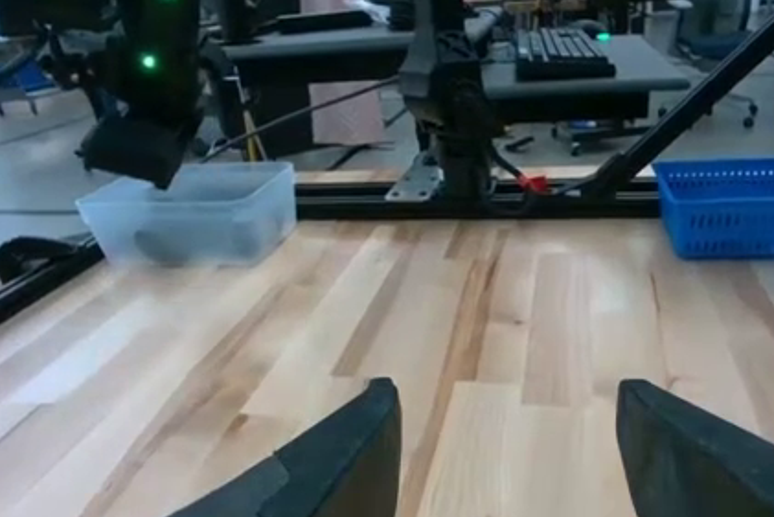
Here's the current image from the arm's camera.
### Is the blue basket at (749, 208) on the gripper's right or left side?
Right.

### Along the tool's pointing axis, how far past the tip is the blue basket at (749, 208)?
37.5 cm.

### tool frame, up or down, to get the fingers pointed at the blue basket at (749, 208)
Down.

